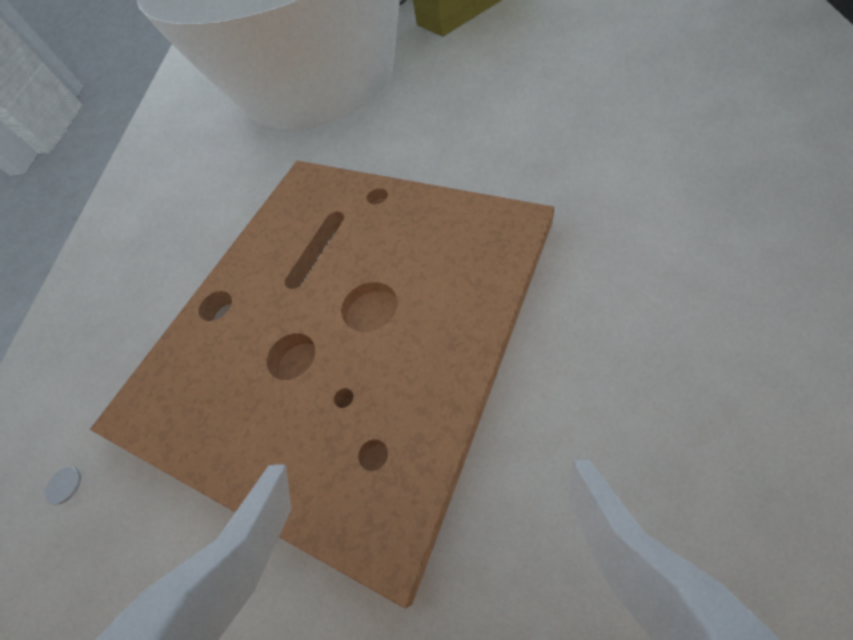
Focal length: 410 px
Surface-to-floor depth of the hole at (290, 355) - 1.3 centimeters
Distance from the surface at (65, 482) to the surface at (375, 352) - 17.7 centimeters
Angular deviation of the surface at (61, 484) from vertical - 90°
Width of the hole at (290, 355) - 2.7 centimeters
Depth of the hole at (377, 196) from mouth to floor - 0.9 centimeters
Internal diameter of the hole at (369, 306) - 3.2 centimeters
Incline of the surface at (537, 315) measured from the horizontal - 0°
